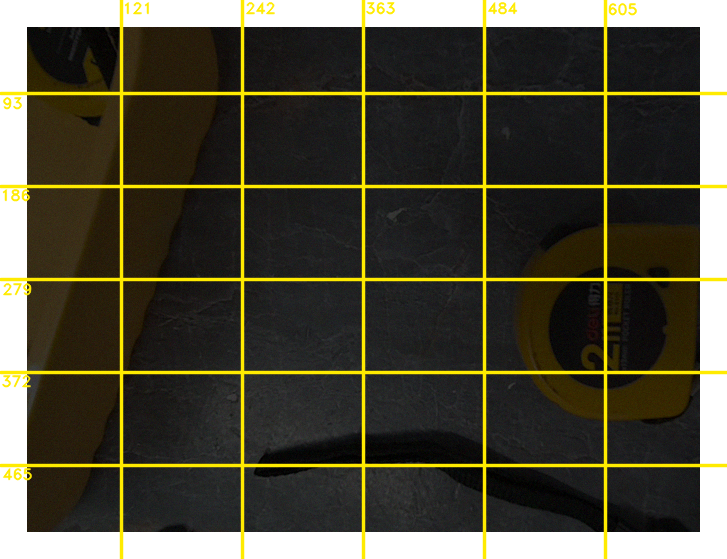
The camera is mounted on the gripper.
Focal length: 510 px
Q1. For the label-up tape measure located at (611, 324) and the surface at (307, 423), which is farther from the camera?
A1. surface at (307, 423)

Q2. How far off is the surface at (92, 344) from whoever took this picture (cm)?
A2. 17.4

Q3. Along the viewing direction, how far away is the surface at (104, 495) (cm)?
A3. 23.0

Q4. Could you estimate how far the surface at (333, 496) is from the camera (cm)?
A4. 20.7

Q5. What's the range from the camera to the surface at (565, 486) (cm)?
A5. 18.6

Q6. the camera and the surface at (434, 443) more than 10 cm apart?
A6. yes

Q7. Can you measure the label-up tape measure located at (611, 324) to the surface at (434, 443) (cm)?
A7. 7.9

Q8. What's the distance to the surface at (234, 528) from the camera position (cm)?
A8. 21.8

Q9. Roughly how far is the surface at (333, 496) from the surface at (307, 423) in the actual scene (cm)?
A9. 3.0

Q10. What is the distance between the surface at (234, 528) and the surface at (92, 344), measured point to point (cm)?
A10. 9.5

